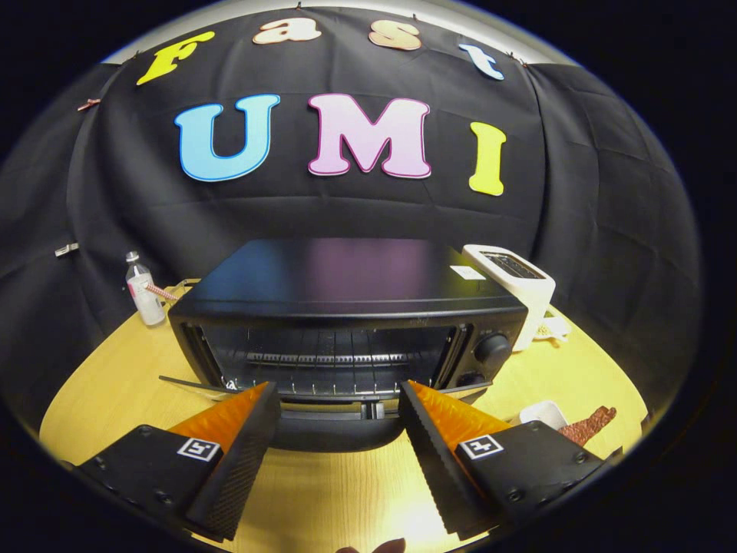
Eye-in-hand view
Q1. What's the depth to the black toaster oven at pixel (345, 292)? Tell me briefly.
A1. Maybe 21.2 centimeters.

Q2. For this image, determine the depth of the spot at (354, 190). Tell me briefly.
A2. Estimated at 64.9 centimeters.

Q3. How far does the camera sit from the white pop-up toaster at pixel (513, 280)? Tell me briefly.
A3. Estimated at 34.0 centimeters.

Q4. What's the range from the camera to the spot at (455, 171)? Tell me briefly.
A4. Roughly 68.5 centimeters from the viewpoint.

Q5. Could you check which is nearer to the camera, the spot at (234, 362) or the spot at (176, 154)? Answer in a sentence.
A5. It's the spot at (234, 362).

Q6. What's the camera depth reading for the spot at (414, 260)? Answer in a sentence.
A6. I'd say 29.1 centimeters.

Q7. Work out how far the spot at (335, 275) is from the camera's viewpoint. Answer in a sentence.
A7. The depth is 24.2 centimeters.

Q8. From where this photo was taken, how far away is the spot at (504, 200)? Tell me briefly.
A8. Approximately 76.4 centimeters.

